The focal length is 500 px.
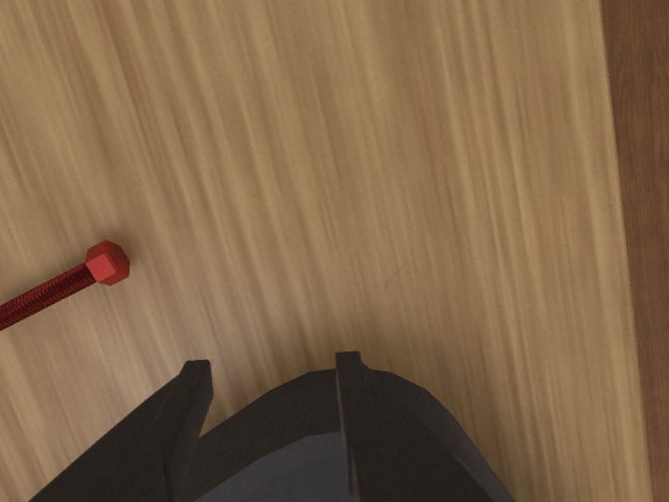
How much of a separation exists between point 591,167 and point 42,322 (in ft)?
0.66

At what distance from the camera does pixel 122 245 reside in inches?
6.73

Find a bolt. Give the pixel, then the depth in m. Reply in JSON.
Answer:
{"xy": [96, 268], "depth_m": 0.160}

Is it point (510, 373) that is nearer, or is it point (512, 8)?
point (512, 8)

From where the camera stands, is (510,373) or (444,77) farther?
(510,373)

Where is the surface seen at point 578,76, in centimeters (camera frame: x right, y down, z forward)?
(8.0, -5.7, 16.6)

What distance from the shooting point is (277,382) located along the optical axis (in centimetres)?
18.5

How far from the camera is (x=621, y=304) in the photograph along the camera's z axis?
0.18 metres

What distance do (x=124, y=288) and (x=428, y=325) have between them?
109 mm

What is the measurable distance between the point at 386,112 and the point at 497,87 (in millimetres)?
37

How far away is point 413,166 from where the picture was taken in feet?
0.56

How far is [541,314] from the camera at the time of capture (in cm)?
18.4

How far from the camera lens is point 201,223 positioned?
0.560 feet

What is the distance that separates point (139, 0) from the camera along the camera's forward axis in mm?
154

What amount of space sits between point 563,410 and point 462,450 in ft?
0.19

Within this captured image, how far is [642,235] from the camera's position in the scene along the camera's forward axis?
2.977 ft

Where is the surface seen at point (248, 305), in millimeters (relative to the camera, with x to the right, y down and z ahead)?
(-31, 20, 178)
